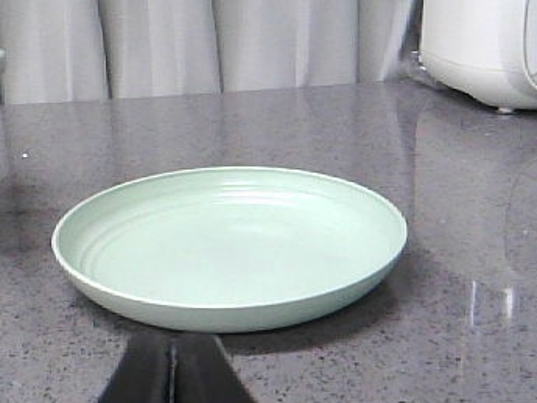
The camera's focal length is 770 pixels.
Q: Answer left or right: which side of the hand is the green plate at pixel x=203, y=249 on in the photo?
A: right
Q: Would the fingertips go beyond being level with the green plate at pixel x=203, y=249 if the gripper moved 43 cm the way it points? Return a boolean.
A: True
